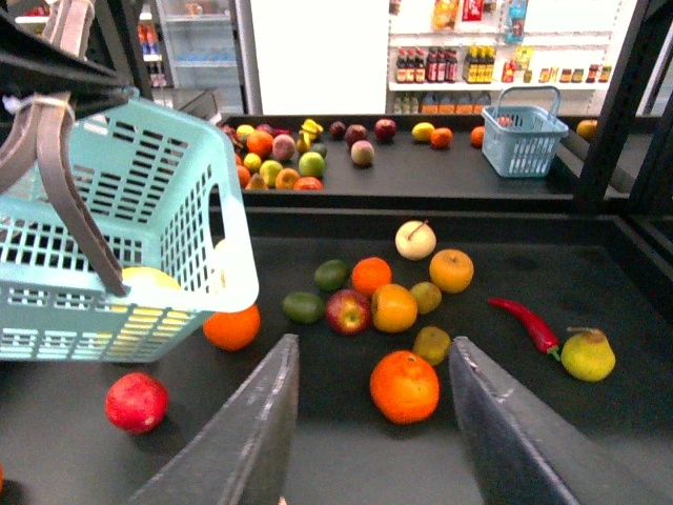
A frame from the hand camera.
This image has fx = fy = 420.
**Question:** Depth of the red chilli at (528, 322) from the viewer, in inches? Roughly is fine. Reply in plain English.
**Answer:** About 29 inches from the camera.

**Question:** Please determine whether the orange at (406, 385) is closer to the camera than the black shelf at (599, 263).
**Answer:** Yes

**Question:** For my depth test, please say which of the basket wall at (148, 299) and the red apple at (347, 311) is the farther object. Reply in plain English.
**Answer:** The red apple is more distant.

**Question:** In terms of distance from the camera, by what margin does the small blue basket at (522, 134) exceed the round stemmed yellow-orange fruit at (452, 271), in inches? Roughly is fine. Reply in plain English.
**Answer:** Close to 20 inches.

**Question:** Is it the lemon at (588, 356) or point (636, 461) that's farther from the camera? Reply in plain English.
**Answer:** The lemon at (588, 356) is farther.

**Question:** What is the true 3D distance from the round stemmed yellow-orange fruit at (452, 271) to the red apple at (347, 311), in inches? Roughly is fine. Reply in plain English.
**Answer:** Close to 10 inches.

